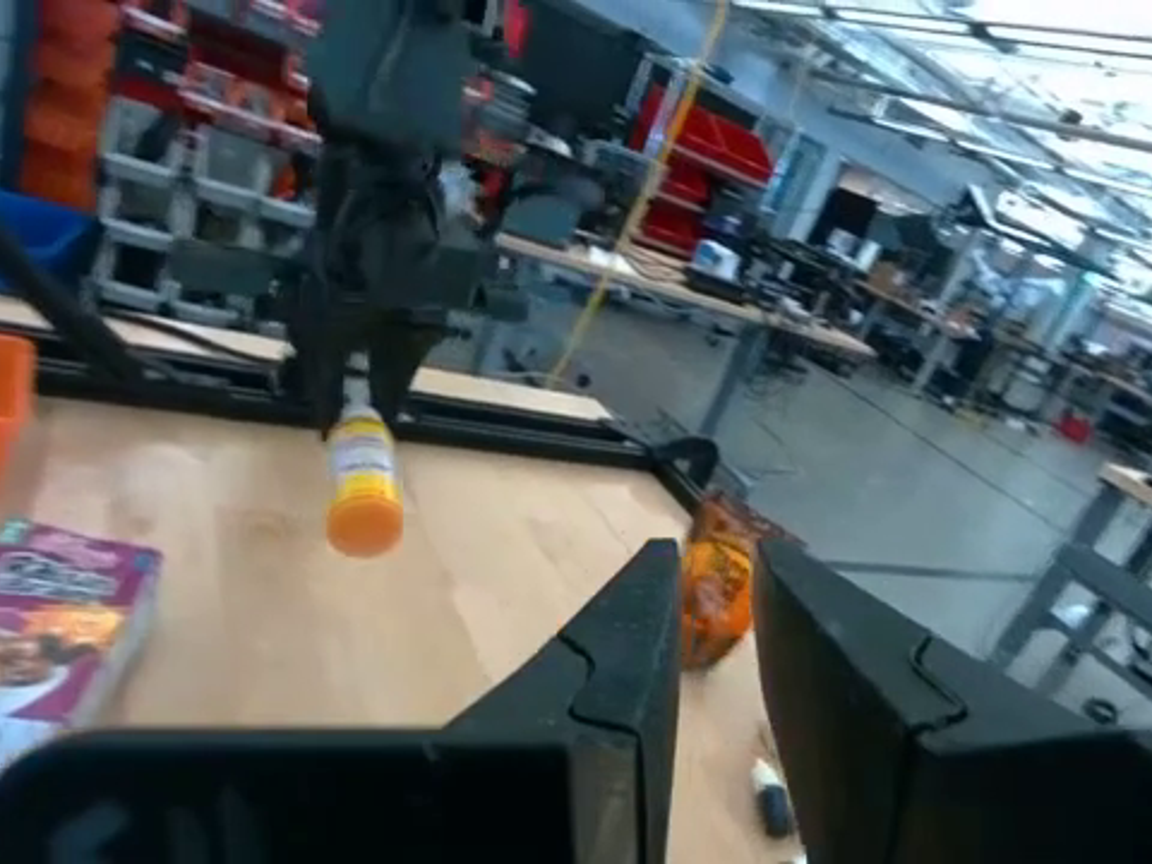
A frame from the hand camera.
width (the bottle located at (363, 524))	29 millimetres.
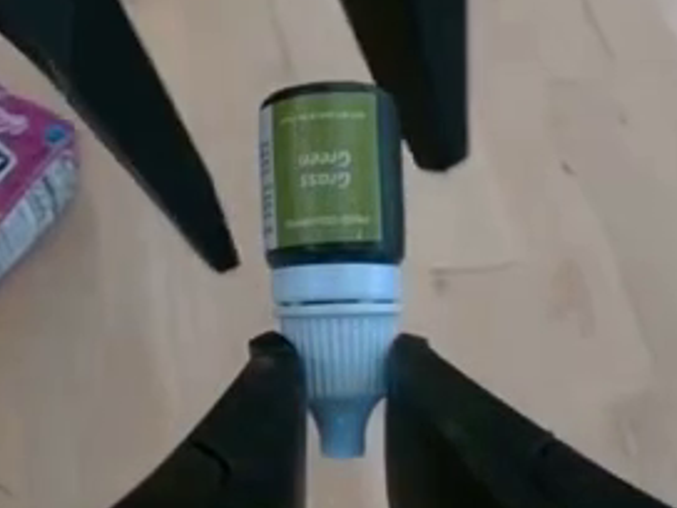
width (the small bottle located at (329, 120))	16 millimetres.
